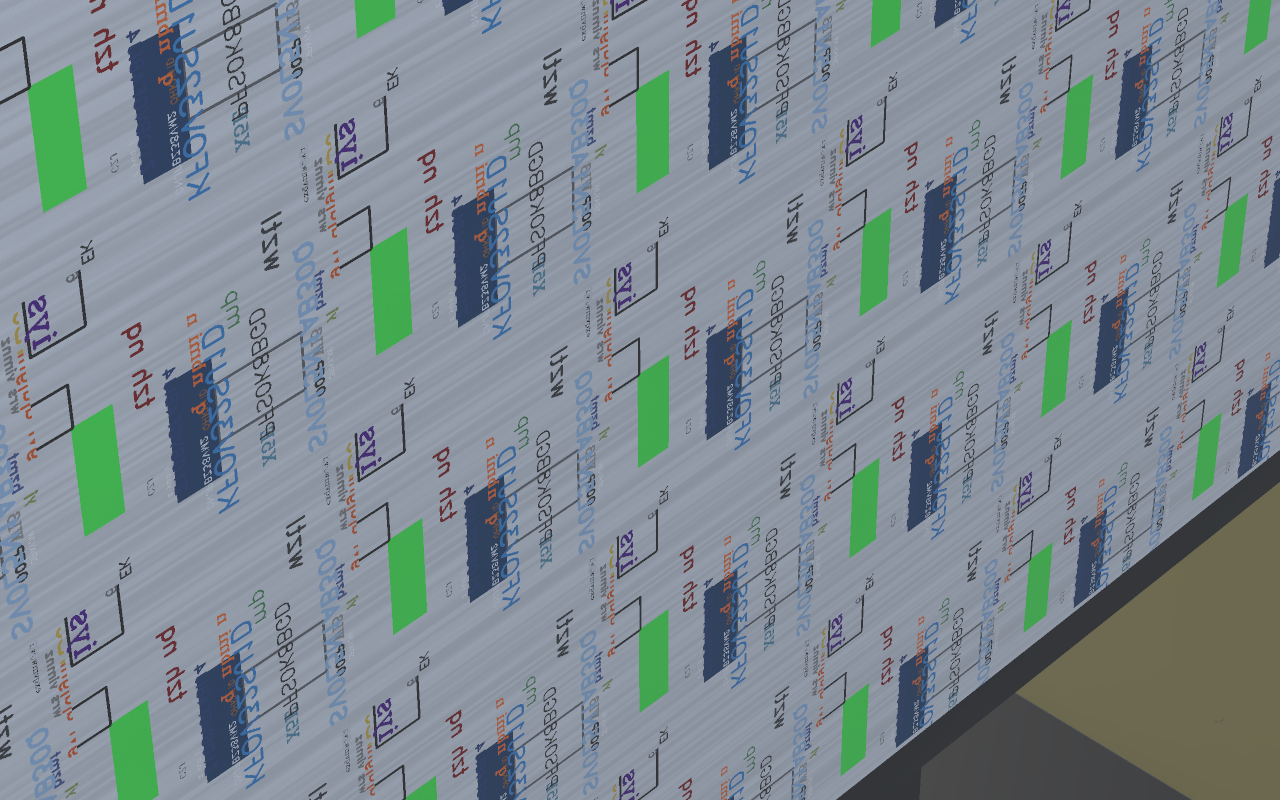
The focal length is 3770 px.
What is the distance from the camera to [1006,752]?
86.2 centimetres

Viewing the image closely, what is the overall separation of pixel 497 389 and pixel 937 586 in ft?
0.536

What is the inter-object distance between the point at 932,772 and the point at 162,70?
403 mm

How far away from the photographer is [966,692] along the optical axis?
753 millimetres

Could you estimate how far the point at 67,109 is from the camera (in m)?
0.487

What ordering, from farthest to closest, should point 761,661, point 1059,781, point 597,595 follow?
1. point 1059,781
2. point 761,661
3. point 597,595

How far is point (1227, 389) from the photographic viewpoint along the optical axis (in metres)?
0.781

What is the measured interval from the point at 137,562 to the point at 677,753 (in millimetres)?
165

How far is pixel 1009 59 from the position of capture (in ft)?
2.157

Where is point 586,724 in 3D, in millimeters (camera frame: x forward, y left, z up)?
(650, 9, -56)

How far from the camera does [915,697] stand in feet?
2.420

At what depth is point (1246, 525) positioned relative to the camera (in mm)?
938

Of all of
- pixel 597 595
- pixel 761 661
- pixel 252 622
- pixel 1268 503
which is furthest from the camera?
pixel 1268 503

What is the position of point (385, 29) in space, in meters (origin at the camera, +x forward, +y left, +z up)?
(0.528, 0.036, 0.052)

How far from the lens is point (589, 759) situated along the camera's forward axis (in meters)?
0.656

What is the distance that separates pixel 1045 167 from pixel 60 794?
23.0cm

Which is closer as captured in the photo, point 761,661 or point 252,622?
point 252,622

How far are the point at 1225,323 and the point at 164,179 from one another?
1.044 feet

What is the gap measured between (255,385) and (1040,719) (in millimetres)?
368

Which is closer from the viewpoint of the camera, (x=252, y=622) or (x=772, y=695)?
(x=252, y=622)

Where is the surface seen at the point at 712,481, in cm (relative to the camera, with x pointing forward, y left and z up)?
(64.6, -1.2, -1.4)

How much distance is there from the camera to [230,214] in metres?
0.521

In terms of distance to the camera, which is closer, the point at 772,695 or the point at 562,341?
the point at 562,341
